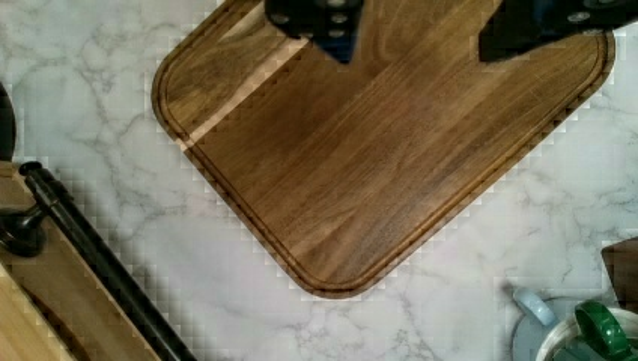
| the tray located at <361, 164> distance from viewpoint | 452 mm |
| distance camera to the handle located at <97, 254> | 390 mm |
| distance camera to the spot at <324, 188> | 454 mm |
